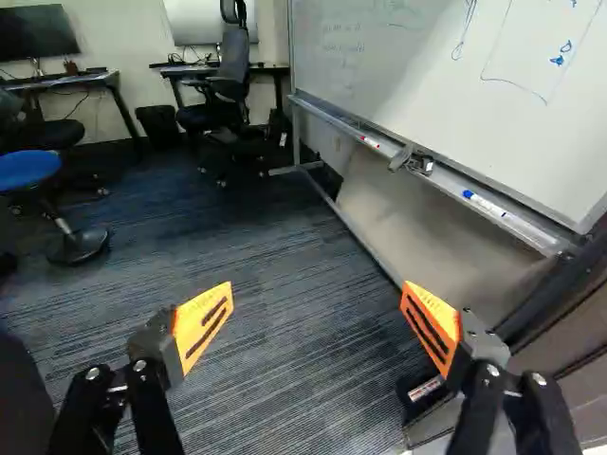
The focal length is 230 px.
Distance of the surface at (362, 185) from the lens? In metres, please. 1.40 m
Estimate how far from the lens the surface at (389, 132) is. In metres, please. 0.89 m
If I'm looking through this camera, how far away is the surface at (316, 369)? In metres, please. 0.91 m
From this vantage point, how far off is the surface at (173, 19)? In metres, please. 2.05 m
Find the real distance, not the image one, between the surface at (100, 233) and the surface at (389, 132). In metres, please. 1.71 m
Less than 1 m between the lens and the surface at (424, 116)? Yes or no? yes
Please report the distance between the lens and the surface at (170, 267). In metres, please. 1.28 m
